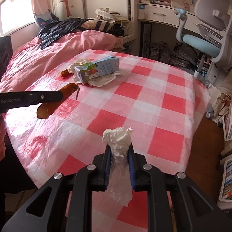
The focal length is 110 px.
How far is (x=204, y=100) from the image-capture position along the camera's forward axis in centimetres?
28.2

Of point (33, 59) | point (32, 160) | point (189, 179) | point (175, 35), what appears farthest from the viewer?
point (175, 35)

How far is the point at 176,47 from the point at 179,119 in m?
1.407

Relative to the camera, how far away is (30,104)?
0.109 metres

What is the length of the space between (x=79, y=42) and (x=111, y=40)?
205mm

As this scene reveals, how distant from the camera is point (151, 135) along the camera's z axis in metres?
0.177

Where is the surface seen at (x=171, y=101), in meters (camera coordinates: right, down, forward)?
(0.127, -0.033, 0.226)

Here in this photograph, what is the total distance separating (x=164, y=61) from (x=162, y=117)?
1.283 metres

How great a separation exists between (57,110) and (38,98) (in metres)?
0.109

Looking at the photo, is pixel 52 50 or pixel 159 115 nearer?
pixel 159 115

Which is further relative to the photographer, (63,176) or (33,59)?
(33,59)

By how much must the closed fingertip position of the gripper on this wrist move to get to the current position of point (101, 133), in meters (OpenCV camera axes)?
(-0.031, -0.011, 0.059)

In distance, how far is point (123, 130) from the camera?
0.375 feet

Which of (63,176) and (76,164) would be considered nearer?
(63,176)

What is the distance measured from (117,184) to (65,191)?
59mm

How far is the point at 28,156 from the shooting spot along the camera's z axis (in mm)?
153

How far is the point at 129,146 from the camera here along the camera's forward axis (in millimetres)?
110

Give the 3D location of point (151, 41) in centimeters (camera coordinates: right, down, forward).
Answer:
(51.0, -110.1, 129.1)

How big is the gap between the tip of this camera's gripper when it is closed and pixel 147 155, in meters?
0.054

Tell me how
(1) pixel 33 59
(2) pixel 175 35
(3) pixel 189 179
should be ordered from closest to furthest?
(3) pixel 189 179 → (1) pixel 33 59 → (2) pixel 175 35

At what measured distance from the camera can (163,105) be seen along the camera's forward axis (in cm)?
22.0

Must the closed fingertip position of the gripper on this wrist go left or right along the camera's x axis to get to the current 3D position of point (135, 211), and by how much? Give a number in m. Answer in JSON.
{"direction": "right", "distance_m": 0.020}

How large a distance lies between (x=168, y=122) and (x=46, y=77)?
418 mm

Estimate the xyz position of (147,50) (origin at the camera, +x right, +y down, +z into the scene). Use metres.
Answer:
(0.386, -0.832, 1.165)

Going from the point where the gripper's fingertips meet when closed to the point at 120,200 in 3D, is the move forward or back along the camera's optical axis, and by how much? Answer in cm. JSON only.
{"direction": "back", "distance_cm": 3.0}

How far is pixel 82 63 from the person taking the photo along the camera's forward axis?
0.997 feet

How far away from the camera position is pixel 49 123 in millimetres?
206
